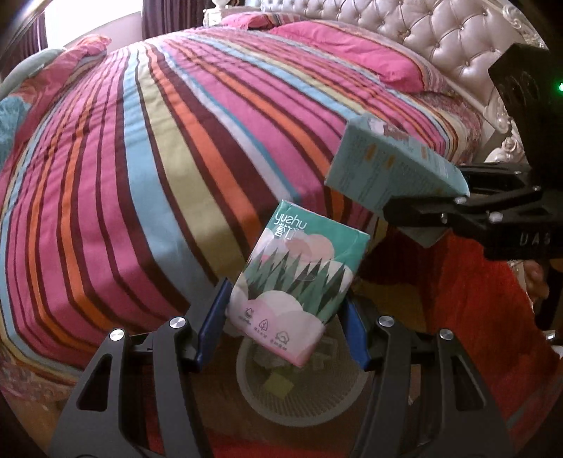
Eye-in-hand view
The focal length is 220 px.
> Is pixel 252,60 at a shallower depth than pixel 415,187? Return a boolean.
false
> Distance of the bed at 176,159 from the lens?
18.4 cm
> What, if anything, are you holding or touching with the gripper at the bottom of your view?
I'm holding a small pink and teal printed box between my fingers.
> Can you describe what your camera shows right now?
I see a bedroom with a striped, colourful bedspread on a bed with a tufted headboard, black gripper fingers around a printed box in front, a second box in another black gripper at the right, and red fabric or carpet below.
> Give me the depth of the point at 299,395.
38.0 cm
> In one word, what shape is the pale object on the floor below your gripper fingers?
Round
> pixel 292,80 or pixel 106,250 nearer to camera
pixel 106,250
